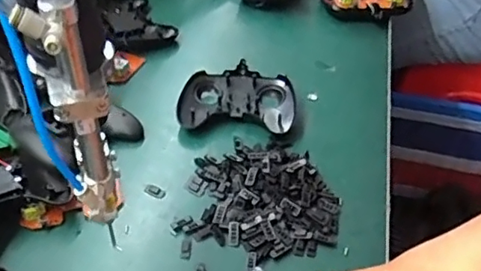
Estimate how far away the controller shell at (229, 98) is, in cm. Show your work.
Edges: (179, 95), (296, 101)
Physical span ≈ 12.5 cm
Apparent span = √((296 − 179)² + (101 − 95)²) = 117 px
Focal length ≈ 540 px
Depth = focal length × physical span ÷ apparent span = 540 × 12.5 ÷ 117 = 57.7 cm
